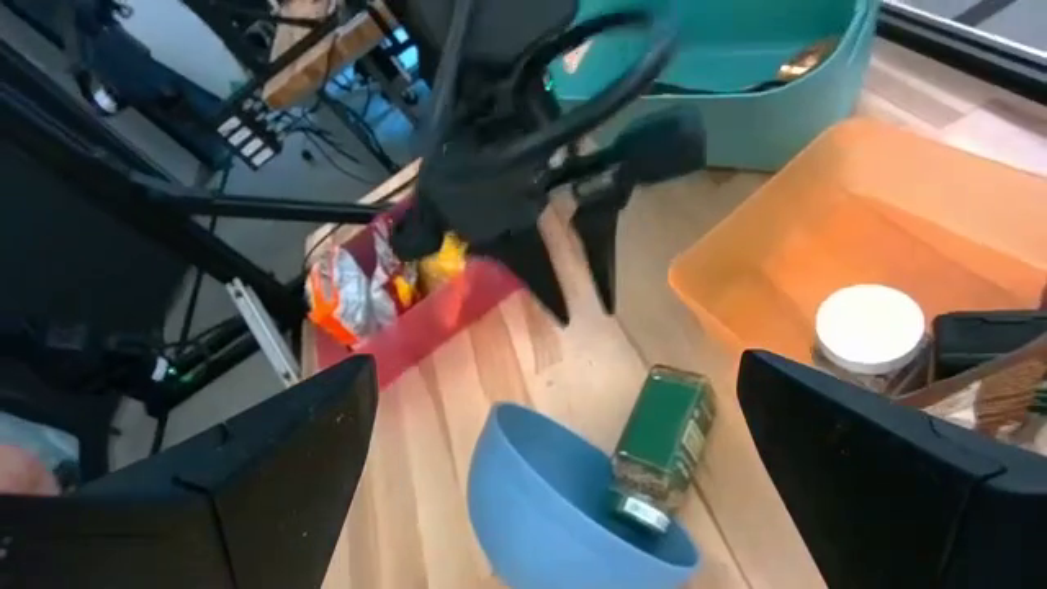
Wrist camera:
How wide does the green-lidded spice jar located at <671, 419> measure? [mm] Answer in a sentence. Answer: To grasp the green-lidded spice jar located at <671, 419>, the gripper must open about 51 millimetres.
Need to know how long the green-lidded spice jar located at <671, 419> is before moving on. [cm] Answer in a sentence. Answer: The object referred to as the green-lidded spice jar located at <671, 419> is roughly 10.3 centimetres long.
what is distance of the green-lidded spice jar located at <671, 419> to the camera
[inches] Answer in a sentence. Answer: Relative to the camera, the green-lidded spice jar located at <671, 419> sits at a depth of 13.8 inches.
